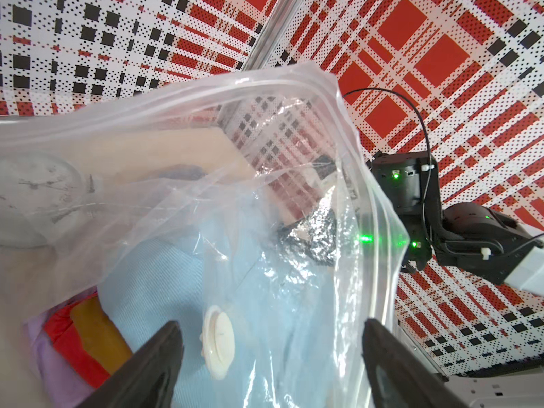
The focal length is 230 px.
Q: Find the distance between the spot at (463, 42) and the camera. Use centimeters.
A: Its depth is about 46.3 cm.
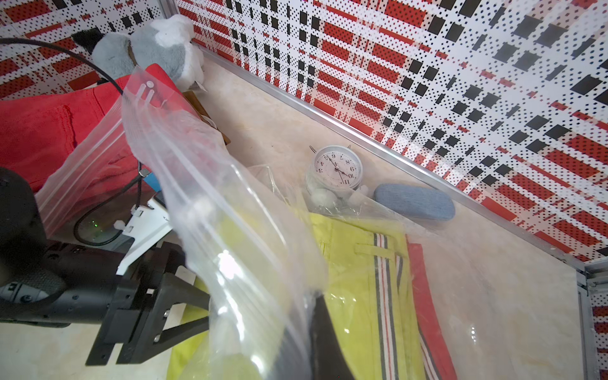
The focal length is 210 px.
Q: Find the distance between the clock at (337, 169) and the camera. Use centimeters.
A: Its depth is about 43.0 cm.
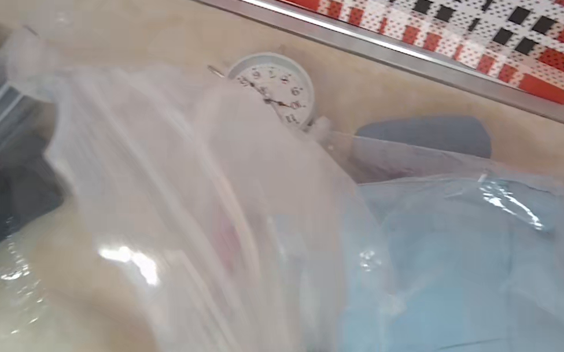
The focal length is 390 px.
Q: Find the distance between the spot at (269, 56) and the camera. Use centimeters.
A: Its depth is about 43.9 cm.
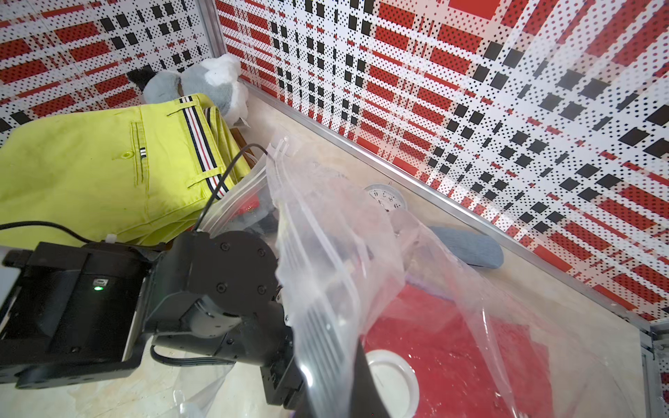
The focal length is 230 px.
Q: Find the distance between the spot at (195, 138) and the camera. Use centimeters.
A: Its depth is about 37.6 cm.
